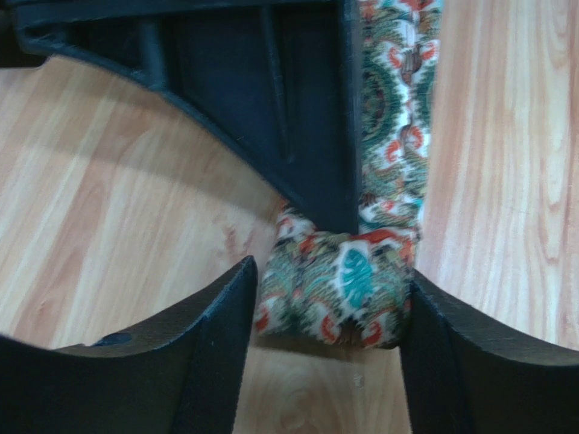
How far away does the small roll at column 338, row 290 sit from the point where this was shot? Use a full sentence.
Answer: The small roll at column 338, row 290 appears at a camera distance of 11.6 cm.
What depth would a depth sensor at the camera report for the spot at pixel column 346, row 279? Use a full sentence.
Answer: The camera sees the spot at pixel column 346, row 279 at a depth of 11.6 cm.
Distance of the spot at pixel column 142, row 263 from the lens? Use a full sentence.
Answer: Along the camera's viewing axis, the spot at pixel column 142, row 263 is 15.8 cm out.
Checking: how far is the spot at pixel column 511, row 407 from my camera right now? Use a full sentence.
Answer: In camera coordinates, the spot at pixel column 511, row 407 has a depth of 5.1 cm.
Taking the spot at pixel column 407, row 61 as the closer one, how much farther is the spot at pixel column 37, row 289? Use a full sentence.
Answer: The extra depth of the spot at pixel column 37, row 289 over the spot at pixel column 407, row 61 is 2.6 cm.
Along the viewing direction, how far away is the spot at pixel column 342, row 271? Use a full sentence.
Answer: From the viewpoint of this photo, the spot at pixel column 342, row 271 is 11.7 cm away.
Compute the depth of the spot at pixel column 100, row 172 in camera coordinates. Use a full sentence.
Answer: Looking through the camera, the spot at pixel column 100, row 172 is about 17.0 cm away.
